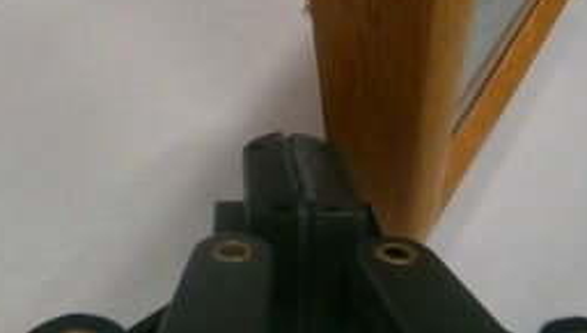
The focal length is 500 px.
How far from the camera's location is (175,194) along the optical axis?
117mm

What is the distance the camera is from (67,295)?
0.329 ft

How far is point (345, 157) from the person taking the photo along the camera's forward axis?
0.09m

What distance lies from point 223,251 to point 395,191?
35 mm

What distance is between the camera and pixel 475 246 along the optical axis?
130 mm

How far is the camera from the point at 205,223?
0.12 meters

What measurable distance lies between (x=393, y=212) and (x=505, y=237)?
0.05m

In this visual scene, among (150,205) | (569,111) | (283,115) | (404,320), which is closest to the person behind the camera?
(404,320)

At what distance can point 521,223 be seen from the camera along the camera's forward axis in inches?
5.35

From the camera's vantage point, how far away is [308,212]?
7.9 cm

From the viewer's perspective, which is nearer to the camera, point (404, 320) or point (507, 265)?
point (404, 320)

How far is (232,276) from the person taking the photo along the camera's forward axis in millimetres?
67

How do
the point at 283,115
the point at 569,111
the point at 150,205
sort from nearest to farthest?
the point at 150,205 → the point at 283,115 → the point at 569,111

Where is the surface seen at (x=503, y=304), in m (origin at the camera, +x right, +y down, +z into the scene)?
(0.051, 0.034, 0.124)

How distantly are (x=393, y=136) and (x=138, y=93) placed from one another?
72 millimetres

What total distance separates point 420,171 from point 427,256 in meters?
0.02

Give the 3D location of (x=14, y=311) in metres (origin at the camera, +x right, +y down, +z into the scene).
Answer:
(-0.057, 0.030, 0.096)

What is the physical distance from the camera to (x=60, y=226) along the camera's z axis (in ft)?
0.35

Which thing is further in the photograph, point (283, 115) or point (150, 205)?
point (283, 115)

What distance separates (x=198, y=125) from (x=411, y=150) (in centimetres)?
6.2

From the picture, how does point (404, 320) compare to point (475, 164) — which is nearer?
point (404, 320)

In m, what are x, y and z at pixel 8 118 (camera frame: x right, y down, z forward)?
(-0.068, -0.012, 0.114)

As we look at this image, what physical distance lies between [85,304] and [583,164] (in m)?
0.14
